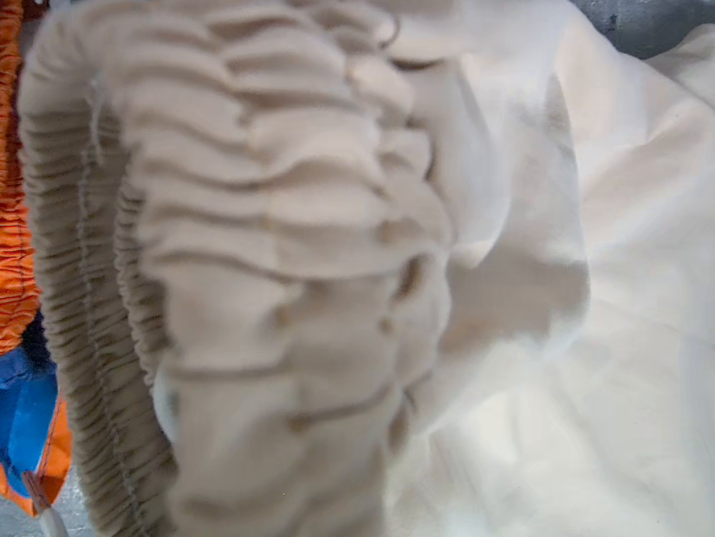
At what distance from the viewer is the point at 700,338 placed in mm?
329

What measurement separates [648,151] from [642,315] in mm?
86

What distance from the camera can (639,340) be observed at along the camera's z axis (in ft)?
1.029

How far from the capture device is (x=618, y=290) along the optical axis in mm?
302

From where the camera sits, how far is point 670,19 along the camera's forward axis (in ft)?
0.998

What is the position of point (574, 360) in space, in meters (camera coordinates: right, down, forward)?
(0.115, 0.047, 0.300)

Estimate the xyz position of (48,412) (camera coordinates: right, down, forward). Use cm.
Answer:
(-11.7, 5.2, 15.6)

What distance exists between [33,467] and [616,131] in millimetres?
313

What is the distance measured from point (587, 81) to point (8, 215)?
0.892ft

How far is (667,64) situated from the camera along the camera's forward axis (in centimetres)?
29.4

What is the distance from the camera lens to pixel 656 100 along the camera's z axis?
0.283m

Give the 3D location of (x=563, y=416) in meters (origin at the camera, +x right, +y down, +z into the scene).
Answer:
(0.109, 0.076, 0.301)

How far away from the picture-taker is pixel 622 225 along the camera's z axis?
291 millimetres

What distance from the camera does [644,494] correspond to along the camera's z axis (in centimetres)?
33.1

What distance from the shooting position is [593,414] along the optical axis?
12.17 inches
